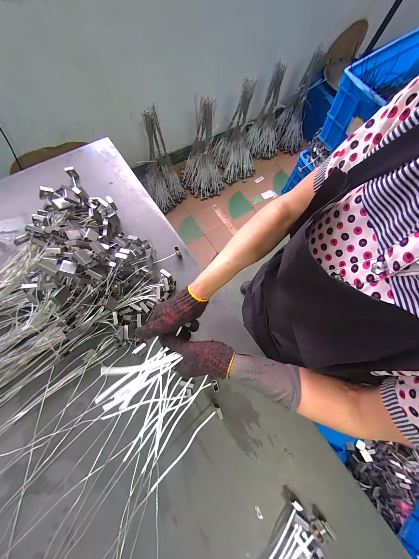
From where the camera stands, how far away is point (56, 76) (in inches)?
37.02

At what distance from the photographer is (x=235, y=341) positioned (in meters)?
0.529

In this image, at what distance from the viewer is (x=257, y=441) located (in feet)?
1.567

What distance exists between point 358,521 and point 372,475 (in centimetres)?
47.4

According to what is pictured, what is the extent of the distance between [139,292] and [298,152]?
1871 mm

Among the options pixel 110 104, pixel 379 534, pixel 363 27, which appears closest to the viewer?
pixel 379 534

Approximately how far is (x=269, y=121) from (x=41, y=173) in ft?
5.337

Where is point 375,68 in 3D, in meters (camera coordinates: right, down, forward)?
(0.738, -0.937, 0.895)

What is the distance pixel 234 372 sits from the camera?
0.355m

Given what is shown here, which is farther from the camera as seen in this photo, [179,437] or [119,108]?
[119,108]

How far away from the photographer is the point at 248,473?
1.512 ft

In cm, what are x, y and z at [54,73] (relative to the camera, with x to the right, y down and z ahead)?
(-71.2, -94.8, 92.5)

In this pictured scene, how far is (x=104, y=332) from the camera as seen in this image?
51.6 centimetres

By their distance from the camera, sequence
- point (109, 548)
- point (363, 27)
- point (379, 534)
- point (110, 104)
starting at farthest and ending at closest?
point (363, 27) > point (110, 104) > point (379, 534) > point (109, 548)

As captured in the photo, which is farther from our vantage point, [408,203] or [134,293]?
[134,293]

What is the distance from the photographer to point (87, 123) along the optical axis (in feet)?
3.882

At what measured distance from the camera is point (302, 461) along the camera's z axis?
1.555 feet

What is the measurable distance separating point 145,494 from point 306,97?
210.4 centimetres

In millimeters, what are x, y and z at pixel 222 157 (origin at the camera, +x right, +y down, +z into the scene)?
(101, -985, 1624)

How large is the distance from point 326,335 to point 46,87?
1.548m

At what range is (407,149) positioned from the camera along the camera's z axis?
0.599 feet

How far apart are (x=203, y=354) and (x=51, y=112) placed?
60.49 inches

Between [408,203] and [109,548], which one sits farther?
[109,548]
